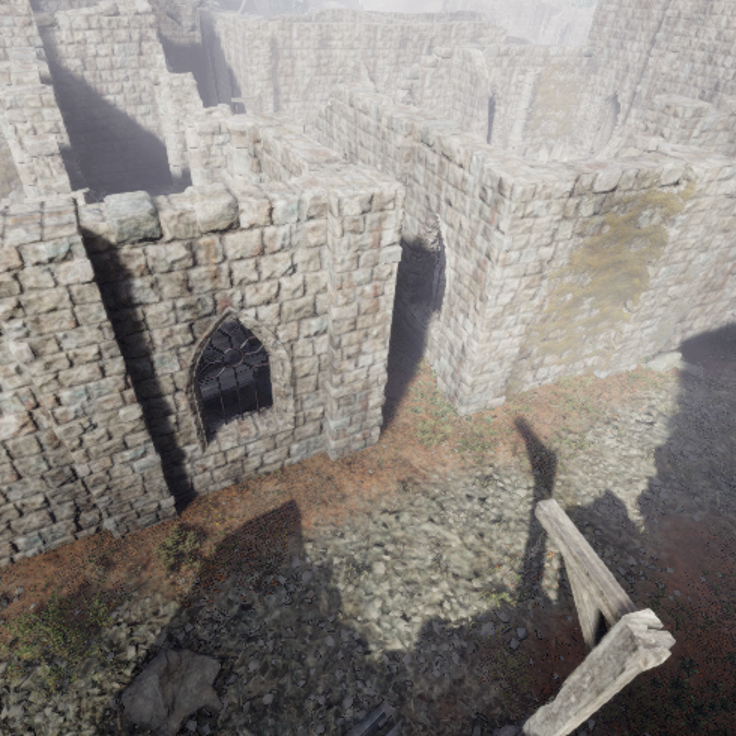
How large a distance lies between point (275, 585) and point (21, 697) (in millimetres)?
4331

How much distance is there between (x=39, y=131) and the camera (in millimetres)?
13236

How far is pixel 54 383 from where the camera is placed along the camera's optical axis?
7.12 metres

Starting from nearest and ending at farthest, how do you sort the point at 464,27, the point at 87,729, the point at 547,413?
the point at 87,729, the point at 547,413, the point at 464,27

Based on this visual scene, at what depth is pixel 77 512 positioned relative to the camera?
920 centimetres

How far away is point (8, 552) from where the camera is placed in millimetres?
8913

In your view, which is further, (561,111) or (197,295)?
(561,111)

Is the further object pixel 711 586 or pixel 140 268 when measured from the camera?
pixel 711 586

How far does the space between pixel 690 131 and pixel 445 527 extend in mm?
16022

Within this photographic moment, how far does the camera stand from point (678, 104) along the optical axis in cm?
1648

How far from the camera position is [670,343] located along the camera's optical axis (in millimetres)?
15610

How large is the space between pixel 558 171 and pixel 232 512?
9.80 meters

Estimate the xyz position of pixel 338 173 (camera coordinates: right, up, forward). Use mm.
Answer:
(-529, 3349, 8452)

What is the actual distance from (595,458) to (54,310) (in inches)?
459

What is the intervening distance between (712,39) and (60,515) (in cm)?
3323

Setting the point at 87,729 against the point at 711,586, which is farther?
the point at 711,586

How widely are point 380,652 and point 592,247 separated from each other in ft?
31.8

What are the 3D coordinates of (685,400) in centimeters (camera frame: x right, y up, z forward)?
(885, -94, 1387)

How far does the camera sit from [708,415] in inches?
527

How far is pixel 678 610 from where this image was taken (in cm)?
896

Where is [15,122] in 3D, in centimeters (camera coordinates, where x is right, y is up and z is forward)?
(-959, 664, 1287)

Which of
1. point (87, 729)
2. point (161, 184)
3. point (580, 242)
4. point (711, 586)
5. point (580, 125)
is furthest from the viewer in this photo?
point (580, 125)

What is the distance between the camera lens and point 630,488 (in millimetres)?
11252
